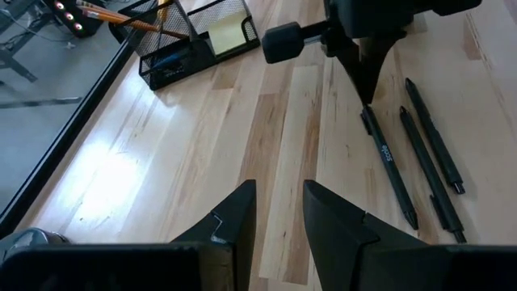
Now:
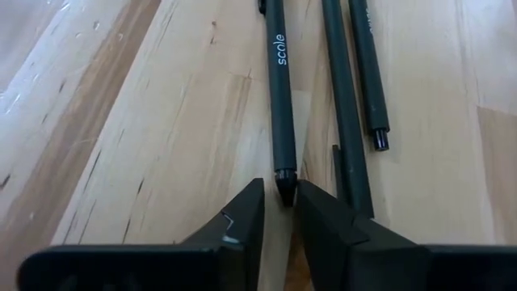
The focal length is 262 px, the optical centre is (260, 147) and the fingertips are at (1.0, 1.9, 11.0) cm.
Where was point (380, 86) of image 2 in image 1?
[450, 159]
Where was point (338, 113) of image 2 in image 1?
[427, 176]
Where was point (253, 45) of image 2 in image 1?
[369, 152]
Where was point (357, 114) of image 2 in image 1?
[439, 177]
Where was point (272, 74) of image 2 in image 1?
[385, 166]
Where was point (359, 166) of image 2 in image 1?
[447, 204]
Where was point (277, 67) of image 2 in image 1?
[388, 162]
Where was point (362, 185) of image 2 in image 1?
[452, 214]
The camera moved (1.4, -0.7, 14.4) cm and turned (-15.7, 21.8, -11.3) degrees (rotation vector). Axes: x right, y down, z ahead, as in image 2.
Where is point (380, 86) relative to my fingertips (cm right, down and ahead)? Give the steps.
In image 1: (450, 159)
Lens distortion: small
With the camera's turn undone = (450, 159) rotated by (15.7, -21.8, 11.3) degrees = (329, 113)
Shift in x = 329 - 380 = -51 px
Pixels from centre = 329 - 260 = 69 px
Depth = (focal length · move right - pixels from centre · move ahead) / shift = (262 · 1.4 - 69 · 14.4) / (-51) = (366.8 - 993.6) / (-51) = -626.8 / (-51) = 12.3 cm
Right of the camera = (x - centre x) · depth / focal length = (380 - 260) · 12.3 / 262 = 5.6 cm
Down from the camera = (y - centre y) · depth / focal length = (86 - 147) · 12.3 / 262 = -2.9 cm
Offset = (right, down, depth) - fingertips = (5.6, -2.9, 12.3) - (1.0, 1.9, 11.0) = (4.6, -4.8, 1.3) cm
Between the fingers? no
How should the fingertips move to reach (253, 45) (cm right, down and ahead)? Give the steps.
In image 1: (369, 152)
Lens distortion: small
With the camera's turn undone = (369, 152) rotated by (15.7, -21.8, 11.3) degrees = (269, 92)
Shift in y = 92 - 45 = 47 px
Pixels from centre = 92 - 147 = -55 px
Depth = (focal length · move down - pixels from centre · move ahead) / shift = (262 · (-0.7) - (-55) · 14.4) / 47 = (-183.4 - (-792)) / 47 = 608.6 / 47 = 12.9 cm
Right of the camera = (x - centre x) · depth / focal length = (253 - 260) · 12.9 / 262 = -0.3 cm
Down from the camera = (y - centre y) · depth / focal length = (45 - 147) · 12.9 / 262 = -5.0 cm
Offset = (right, down, depth) - fingertips = (-0.3, -5.0, 12.9) - (1.0, 1.9, 11.0) = (-1.3, -6.9, 1.9) cm
Between the fingers? no
